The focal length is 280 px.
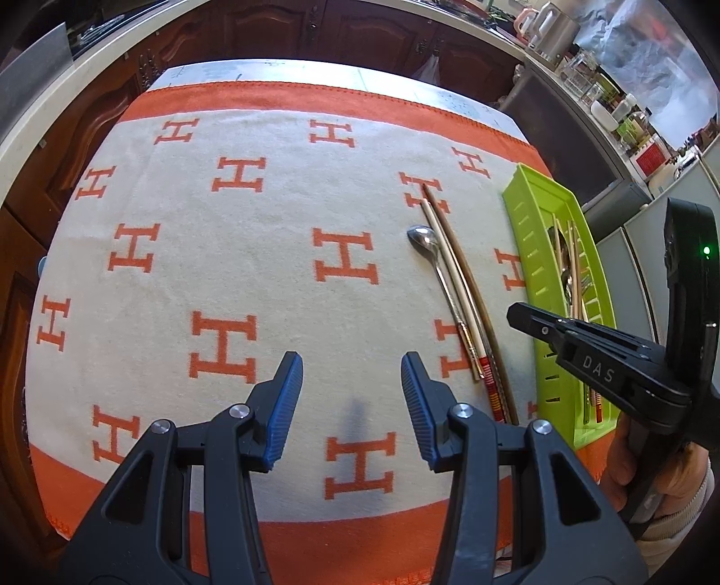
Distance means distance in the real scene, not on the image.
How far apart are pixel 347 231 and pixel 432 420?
16.8 cm

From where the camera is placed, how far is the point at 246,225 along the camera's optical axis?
199 mm

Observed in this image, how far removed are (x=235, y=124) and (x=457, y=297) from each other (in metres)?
0.28

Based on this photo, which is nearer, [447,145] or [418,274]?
[418,274]

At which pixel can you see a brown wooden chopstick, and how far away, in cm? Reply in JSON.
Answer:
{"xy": [455, 248], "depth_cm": 23.3}

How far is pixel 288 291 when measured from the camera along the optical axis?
0.615ft

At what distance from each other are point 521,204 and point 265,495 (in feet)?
1.14

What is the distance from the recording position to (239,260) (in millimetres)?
188

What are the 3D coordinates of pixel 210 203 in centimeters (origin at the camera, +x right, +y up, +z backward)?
(-11.6, 6.6, -20.0)

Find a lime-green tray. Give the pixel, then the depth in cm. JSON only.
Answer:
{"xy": [524, 211], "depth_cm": 24.8}

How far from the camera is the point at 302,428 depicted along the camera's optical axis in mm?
154

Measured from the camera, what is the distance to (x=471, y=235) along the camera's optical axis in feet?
0.81

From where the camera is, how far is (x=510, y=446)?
0.199 feet

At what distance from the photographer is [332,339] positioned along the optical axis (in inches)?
7.14

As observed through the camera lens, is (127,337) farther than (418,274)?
No

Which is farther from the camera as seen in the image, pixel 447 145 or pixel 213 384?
pixel 447 145

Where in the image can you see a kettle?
(553,27)

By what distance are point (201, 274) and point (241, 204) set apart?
66mm

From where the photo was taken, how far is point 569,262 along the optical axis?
0.25 m

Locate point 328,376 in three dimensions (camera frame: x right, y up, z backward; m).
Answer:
(-0.015, -0.060, -0.171)

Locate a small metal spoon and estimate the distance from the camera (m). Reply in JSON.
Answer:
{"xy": [426, 245], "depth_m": 0.225}
